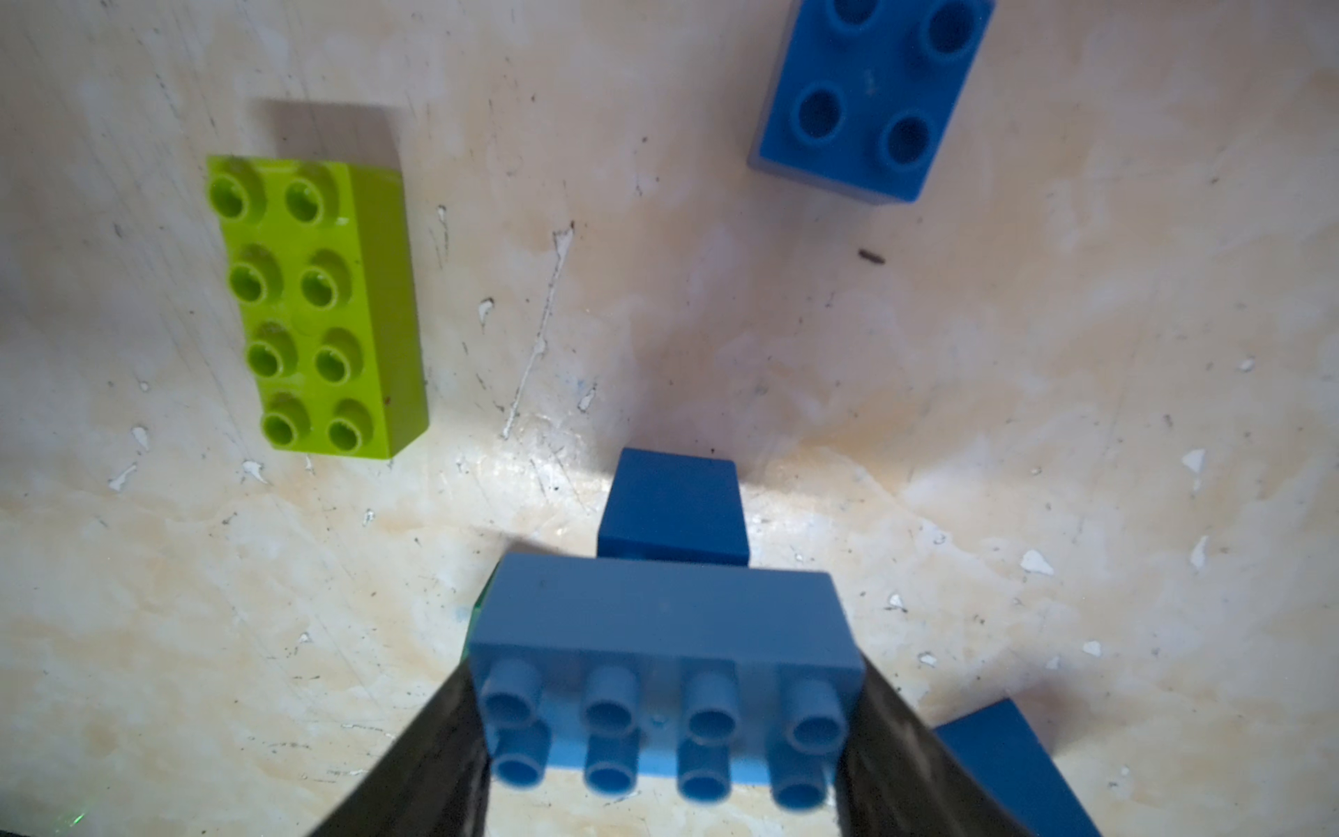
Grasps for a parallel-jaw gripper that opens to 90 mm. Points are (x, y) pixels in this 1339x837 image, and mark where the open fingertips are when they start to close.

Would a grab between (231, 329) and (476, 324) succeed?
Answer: Yes

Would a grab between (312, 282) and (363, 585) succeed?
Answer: No

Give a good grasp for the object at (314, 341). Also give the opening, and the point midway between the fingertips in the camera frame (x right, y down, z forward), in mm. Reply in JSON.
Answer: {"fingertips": [[209, 232], [480, 405]], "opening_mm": 76, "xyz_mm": [-78, -19, 120]}

